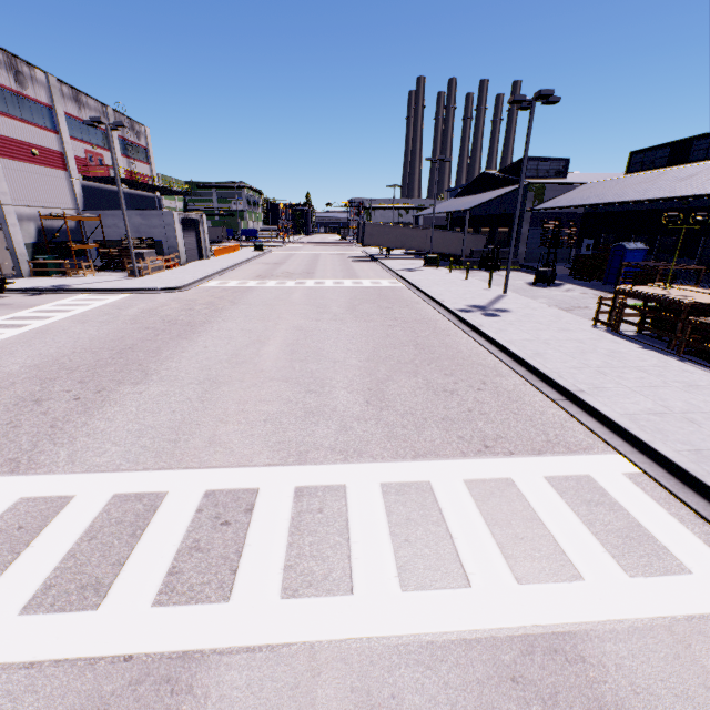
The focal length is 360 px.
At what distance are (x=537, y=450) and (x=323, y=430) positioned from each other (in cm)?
418

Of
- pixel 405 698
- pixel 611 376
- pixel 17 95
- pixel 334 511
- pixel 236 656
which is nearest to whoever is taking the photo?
pixel 405 698

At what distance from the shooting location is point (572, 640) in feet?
12.0

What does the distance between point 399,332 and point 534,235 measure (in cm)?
3005

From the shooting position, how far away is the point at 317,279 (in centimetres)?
2847

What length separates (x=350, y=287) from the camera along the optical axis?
80.3 feet

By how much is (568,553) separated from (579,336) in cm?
1048

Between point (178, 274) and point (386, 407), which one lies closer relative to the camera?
point (386, 407)

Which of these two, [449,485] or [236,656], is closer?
[236,656]

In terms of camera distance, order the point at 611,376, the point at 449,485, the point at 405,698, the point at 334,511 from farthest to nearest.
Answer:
the point at 611,376 → the point at 449,485 → the point at 334,511 → the point at 405,698

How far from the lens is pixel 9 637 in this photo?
3.63 metres

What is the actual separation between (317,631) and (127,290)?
23972mm

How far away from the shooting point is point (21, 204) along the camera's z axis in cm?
2572

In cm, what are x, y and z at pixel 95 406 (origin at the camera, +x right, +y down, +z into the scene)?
(-602, 120, 825)

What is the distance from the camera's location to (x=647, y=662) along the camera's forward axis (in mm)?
3471

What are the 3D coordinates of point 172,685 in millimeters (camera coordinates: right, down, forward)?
(-1681, 3040, 3270)

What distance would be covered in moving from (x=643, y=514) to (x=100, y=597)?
7.30 metres

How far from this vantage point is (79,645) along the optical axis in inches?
141

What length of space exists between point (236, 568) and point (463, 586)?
275cm

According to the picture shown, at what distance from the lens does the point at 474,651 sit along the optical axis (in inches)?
140

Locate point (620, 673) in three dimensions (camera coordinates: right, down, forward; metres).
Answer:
(2.53, 3.04, 3.38)

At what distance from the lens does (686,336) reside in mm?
10844

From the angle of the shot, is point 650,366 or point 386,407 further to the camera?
point 650,366
